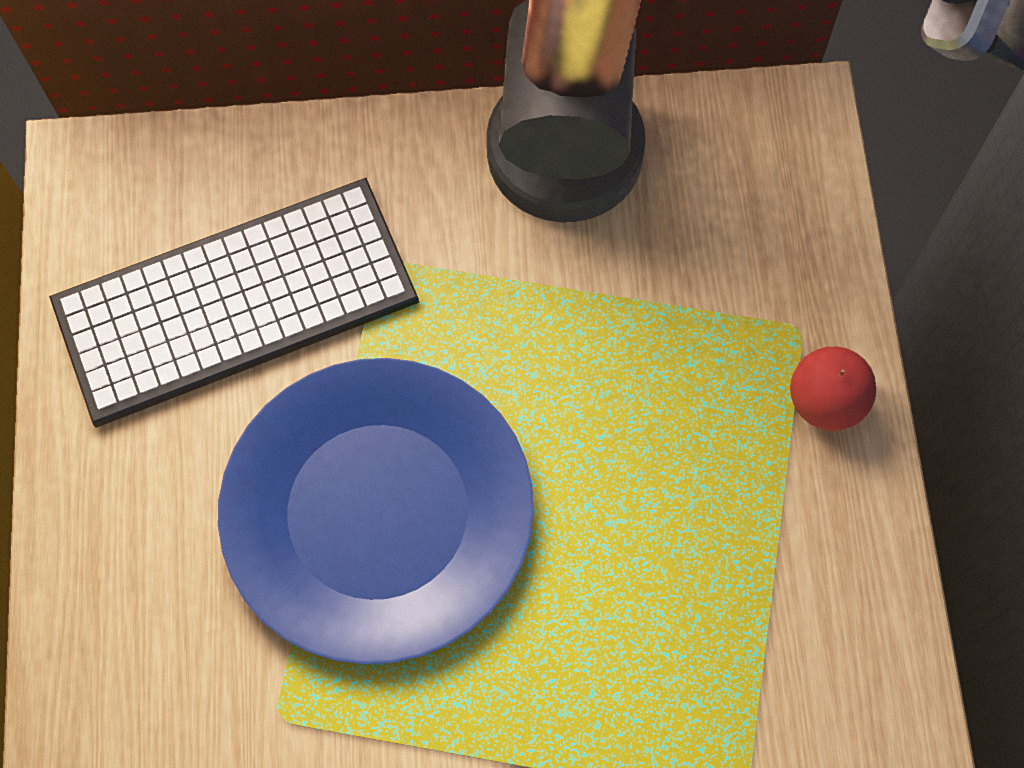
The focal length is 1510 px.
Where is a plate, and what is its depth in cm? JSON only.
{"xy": [375, 510], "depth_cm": 127.7}
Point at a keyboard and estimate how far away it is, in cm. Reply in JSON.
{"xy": [231, 301], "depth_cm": 133.0}
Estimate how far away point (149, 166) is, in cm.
139.9
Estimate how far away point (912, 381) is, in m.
1.976
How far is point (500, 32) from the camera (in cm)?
148.5
